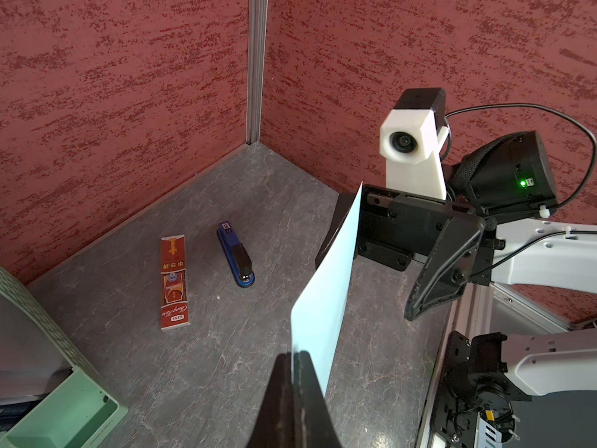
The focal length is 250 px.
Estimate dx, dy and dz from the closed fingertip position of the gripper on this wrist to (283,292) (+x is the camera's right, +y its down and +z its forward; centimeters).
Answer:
(-3.2, 9.0, 45.8)

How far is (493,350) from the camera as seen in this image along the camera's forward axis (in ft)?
1.369

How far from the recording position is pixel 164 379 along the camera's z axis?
0.421m

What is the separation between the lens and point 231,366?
452mm

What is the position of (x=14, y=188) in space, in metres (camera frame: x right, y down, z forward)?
(-0.459, -0.054, 0.394)

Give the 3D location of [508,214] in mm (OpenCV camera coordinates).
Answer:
(204, -9, 249)

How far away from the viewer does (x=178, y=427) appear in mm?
390

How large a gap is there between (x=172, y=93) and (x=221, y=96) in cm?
15.3

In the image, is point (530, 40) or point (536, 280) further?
point (530, 40)

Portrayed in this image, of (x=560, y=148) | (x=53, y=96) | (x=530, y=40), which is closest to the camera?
(x=53, y=96)

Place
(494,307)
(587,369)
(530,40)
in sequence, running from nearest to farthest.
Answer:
(587,369) → (530,40) → (494,307)

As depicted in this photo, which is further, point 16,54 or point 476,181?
point 16,54

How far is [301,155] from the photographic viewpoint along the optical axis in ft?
2.660

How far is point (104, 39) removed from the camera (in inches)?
15.60

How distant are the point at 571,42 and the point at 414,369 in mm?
580

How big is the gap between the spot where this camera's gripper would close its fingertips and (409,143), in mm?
167

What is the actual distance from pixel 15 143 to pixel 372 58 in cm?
65.8

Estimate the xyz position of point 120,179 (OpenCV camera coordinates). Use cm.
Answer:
(-39.2, -9.1, 54.3)

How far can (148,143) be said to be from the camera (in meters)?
0.560

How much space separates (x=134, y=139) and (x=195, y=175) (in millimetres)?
203

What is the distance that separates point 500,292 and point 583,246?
511mm

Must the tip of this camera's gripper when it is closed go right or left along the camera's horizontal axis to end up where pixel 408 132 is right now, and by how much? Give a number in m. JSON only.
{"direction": "right", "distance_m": 0.081}

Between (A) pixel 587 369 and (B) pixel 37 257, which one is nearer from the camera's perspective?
(A) pixel 587 369

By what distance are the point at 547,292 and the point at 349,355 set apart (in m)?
0.530

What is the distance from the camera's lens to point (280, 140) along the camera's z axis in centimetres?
82.6

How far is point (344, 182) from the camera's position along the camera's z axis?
78.0 centimetres

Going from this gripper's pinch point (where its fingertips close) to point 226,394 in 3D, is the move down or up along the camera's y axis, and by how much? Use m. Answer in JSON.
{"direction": "down", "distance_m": 0.220}
